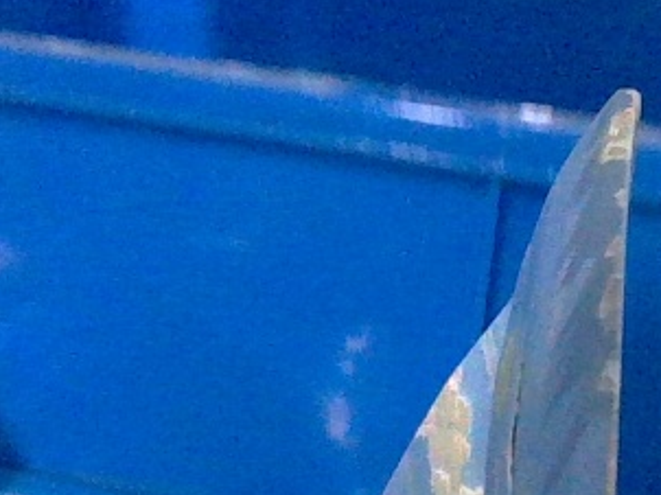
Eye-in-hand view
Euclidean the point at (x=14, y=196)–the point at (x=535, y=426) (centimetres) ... 23.8
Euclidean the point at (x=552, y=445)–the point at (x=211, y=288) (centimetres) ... 20.9
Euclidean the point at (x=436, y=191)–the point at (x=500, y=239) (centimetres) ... 2.2
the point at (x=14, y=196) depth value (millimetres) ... 285
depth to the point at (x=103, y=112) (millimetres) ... 252
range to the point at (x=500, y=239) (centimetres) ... 23.8
